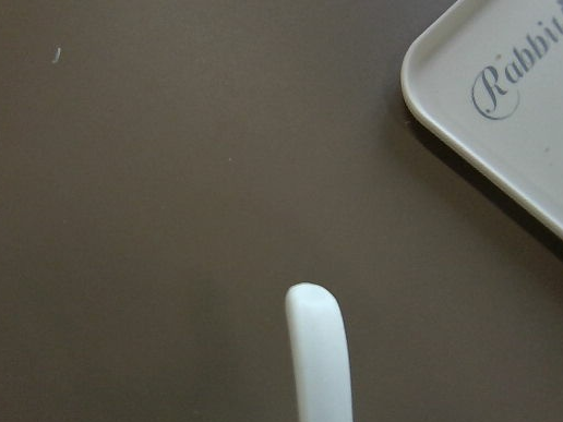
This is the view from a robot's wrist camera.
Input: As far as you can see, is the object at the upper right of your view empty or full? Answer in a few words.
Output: The visible part is empty
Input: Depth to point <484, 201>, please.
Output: About 9.8 in
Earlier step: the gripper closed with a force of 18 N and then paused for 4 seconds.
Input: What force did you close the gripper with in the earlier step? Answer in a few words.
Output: 18 N
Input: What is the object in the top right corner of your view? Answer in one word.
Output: Tray
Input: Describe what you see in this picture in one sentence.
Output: A plain brown surface with part of a pale, rounded-corner tray bearing dark script lettering at the top right, and a slim white piece with a rounded end reaching up from the bottom edge.
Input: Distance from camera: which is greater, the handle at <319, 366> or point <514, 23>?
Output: Point <514, 23>
